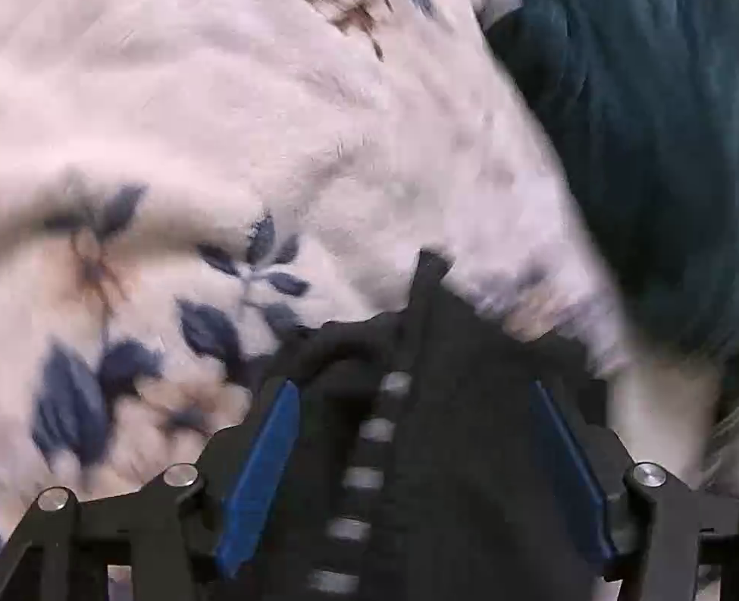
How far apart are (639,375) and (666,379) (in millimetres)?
128

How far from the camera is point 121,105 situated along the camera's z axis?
0.139 meters

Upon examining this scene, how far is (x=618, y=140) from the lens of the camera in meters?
0.336

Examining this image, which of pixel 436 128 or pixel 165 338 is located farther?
pixel 436 128

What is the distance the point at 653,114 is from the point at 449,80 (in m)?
0.213

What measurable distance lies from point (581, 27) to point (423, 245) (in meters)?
0.296

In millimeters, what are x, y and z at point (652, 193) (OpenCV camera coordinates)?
(242, -88, 339)

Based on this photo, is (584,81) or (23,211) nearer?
(23,211)

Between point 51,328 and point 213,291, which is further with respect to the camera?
point 213,291

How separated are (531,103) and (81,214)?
336 millimetres

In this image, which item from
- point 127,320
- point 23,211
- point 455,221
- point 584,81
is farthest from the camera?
point 584,81

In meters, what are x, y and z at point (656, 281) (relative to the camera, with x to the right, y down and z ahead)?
(0.250, -0.012, 0.353)

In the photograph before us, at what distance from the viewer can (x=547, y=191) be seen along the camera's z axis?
1.149ft

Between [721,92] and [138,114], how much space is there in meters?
0.578

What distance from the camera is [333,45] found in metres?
0.217

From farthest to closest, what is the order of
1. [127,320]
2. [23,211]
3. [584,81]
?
[584,81], [127,320], [23,211]

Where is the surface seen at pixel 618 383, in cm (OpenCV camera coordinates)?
(23.5, 8.4, 39.5)

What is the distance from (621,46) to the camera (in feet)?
1.151

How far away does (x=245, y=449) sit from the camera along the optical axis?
0.294 ft

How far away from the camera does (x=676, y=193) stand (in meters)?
0.339

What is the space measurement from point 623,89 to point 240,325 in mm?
378

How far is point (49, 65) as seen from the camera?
0.120 meters

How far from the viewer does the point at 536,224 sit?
0.329 m
